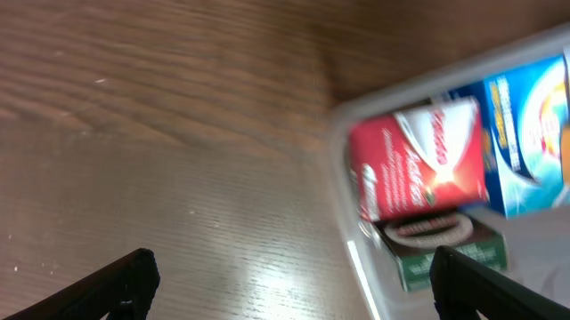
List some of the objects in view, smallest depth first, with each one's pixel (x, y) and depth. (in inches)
1. dark green box: [412, 244]; 7.2 in
2. red box: [417, 161]; 7.6 in
3. blue box: [524, 108]; 7.6 in
4. white plastic bin: [538, 244]; 9.2 in

